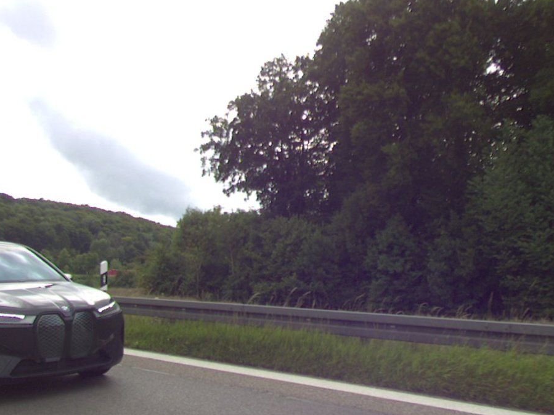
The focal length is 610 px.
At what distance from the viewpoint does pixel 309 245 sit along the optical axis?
5148 centimetres

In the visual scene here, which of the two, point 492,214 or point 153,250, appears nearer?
point 492,214

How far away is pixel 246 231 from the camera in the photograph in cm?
5623

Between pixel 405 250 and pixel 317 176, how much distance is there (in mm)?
32591

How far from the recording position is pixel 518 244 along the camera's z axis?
40332mm

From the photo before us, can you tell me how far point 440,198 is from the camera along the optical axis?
46.8 metres

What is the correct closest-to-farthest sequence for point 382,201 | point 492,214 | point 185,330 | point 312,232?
1. point 185,330
2. point 492,214
3. point 382,201
4. point 312,232

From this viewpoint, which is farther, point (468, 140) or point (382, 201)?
point (382, 201)

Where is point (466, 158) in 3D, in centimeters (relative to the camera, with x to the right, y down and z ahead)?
(1559, -389, 5054)

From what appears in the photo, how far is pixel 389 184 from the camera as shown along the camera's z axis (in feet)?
154

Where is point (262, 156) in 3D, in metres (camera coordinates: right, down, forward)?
(-1.69, -5.72, 71.95)

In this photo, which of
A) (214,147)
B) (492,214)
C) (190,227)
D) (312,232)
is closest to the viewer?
(492,214)

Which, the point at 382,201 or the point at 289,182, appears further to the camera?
the point at 289,182

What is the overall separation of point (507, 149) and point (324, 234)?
1956cm

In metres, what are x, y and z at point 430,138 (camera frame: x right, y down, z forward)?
(11.30, -4.89, 45.38)

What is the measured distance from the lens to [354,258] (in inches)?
1988

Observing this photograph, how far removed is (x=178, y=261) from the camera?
63.5 metres

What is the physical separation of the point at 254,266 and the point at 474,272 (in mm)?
20871

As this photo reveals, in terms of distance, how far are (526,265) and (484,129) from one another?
998 centimetres

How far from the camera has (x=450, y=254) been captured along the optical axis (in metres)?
43.2

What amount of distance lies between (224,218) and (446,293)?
2161cm

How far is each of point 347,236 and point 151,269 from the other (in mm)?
22182

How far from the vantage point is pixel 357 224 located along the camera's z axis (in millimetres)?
50800
